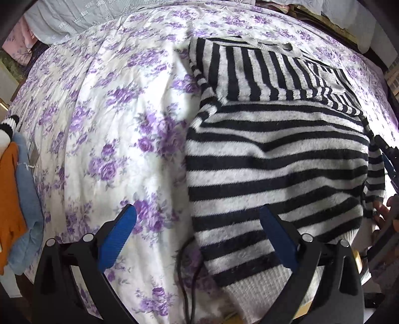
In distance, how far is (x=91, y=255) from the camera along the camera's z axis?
0.05 m

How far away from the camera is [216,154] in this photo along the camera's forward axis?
146mm

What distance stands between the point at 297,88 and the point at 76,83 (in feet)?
1.36

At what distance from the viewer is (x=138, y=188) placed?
0.15 meters

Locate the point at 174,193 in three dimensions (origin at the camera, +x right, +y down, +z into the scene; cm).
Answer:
(-2.4, 3.0, 15.4)

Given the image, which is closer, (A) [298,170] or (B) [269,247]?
(B) [269,247]

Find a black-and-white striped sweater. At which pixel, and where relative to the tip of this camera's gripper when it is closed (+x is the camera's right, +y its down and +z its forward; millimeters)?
(274, 154), offset (82, -44, 19)

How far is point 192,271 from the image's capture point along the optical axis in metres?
0.13

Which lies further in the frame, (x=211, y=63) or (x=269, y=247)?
(x=211, y=63)

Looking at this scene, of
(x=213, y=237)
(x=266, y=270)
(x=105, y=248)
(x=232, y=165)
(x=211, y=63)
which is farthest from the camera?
(x=211, y=63)

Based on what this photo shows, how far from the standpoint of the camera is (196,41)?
203 mm

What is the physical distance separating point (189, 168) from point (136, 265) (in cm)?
11.3

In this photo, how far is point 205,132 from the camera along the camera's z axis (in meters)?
0.16

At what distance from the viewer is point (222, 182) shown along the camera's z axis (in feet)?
0.47

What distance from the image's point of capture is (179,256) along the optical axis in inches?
5.19

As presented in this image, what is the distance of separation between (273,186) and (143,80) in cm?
21.7

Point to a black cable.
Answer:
(179, 267)

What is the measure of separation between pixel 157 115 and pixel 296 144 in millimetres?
167

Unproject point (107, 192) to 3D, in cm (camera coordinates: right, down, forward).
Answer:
(-9.3, 3.0, 13.8)
